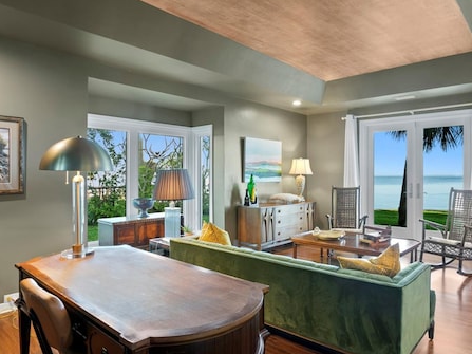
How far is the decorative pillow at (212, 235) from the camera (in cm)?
311.3
